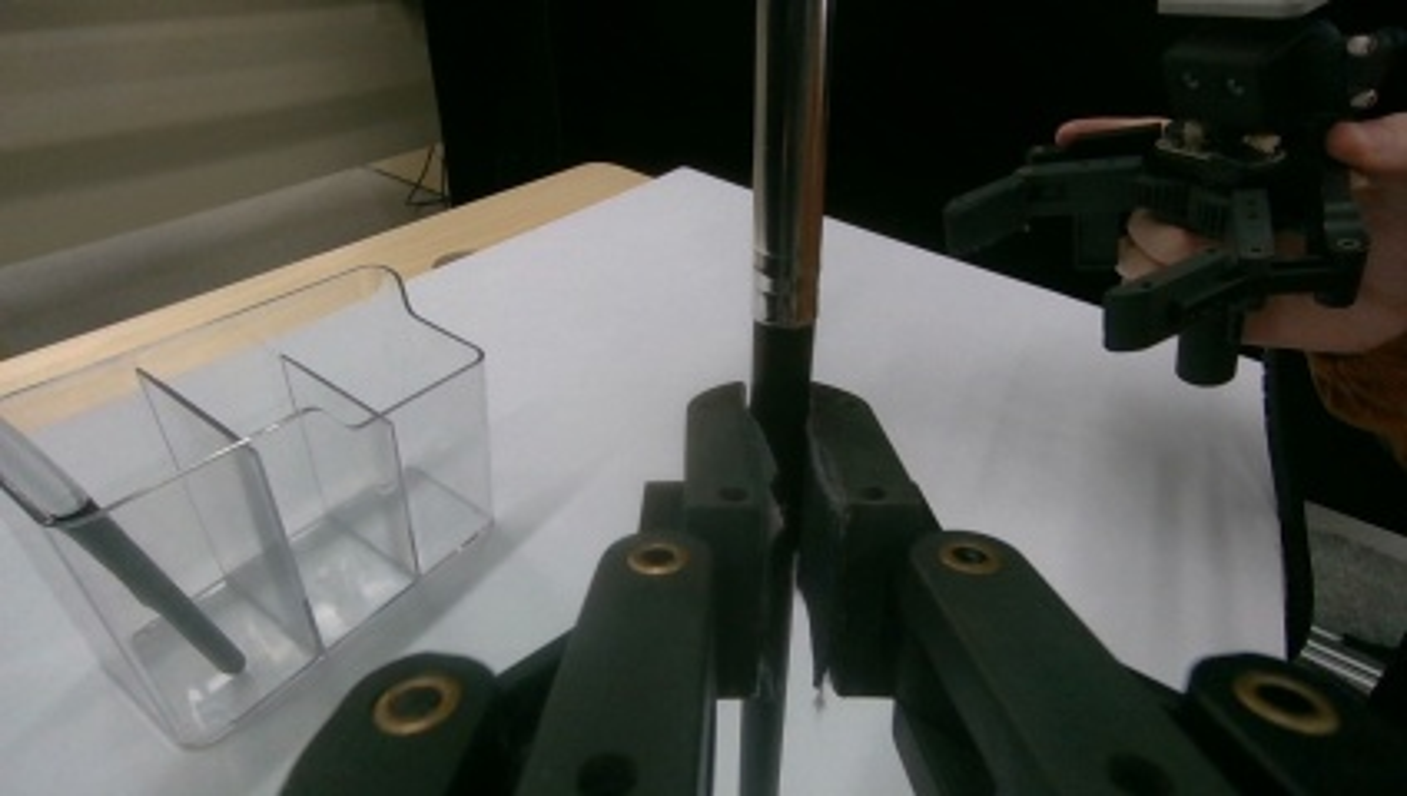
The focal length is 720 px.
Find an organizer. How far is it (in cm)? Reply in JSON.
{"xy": [270, 442], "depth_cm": 19.3}
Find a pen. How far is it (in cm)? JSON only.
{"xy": [38, 482], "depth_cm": 16.3}
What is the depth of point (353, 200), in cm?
195.5
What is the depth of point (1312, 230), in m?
0.248
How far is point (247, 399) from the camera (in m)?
0.244
